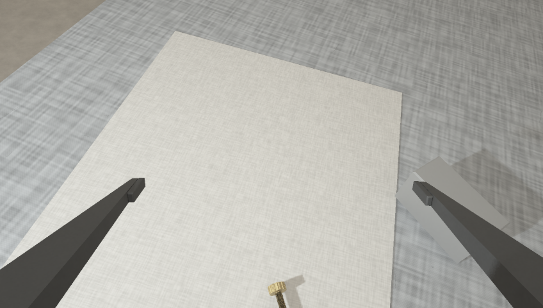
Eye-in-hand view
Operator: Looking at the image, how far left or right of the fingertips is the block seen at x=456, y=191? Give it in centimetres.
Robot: right 16.4 cm
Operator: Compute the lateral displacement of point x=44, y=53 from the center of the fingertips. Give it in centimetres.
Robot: left 26.6 cm
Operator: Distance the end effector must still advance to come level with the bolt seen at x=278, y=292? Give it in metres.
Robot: 0.102 m
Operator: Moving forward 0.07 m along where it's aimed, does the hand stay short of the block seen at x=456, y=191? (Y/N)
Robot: Y
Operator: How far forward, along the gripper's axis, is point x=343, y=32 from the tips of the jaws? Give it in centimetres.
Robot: 43.0 cm
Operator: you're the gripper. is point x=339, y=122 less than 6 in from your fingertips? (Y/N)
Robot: N
